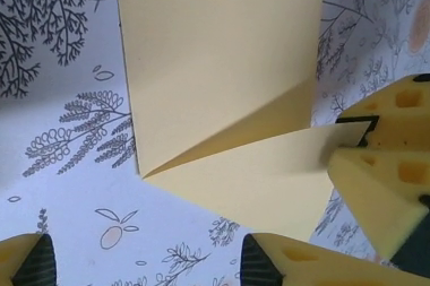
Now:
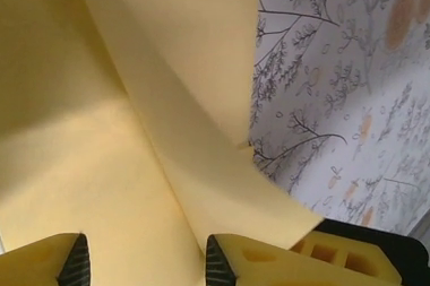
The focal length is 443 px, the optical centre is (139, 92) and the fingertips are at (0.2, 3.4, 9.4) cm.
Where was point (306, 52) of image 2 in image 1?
[347, 42]
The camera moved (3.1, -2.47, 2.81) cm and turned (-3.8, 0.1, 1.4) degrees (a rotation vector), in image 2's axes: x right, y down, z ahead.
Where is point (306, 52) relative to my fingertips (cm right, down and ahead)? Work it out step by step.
Same point in image 1: (347, 42)
Lens distortion: small
With the camera's turn undone = (347, 42) rotated by (3.8, -0.1, -1.4) degrees = (347, 7)
Parallax in y = 7 − 52 = -45 px
Pixels from centre = 7 − 92 = -85 px
Depth = (focal length × move down − pixels from centre × move ahead) ÷ parallax = (443 × (-2.47) − (-85) × 2.81) ÷ (-45) = (-1094.21 − (-238.85)) ÷ (-45) = -855.36 ÷ (-45) = 19.0 cm
Right of the camera = (x − centre x) × depth ÷ focal length = (306 − 139) × 19.0 ÷ 443 = 7.2 cm
Down from the camera = (y − centre y) × depth ÷ focal length = (52 − 92) × 19.0 ÷ 443 = -1.7 cm
Offset = (right, down, depth) − fingertips = (7.2, -1.7, 19.0) − (0.2, 3.4, 9.4) = (7.0, -5.1, 9.6) cm
Between the fingers? no
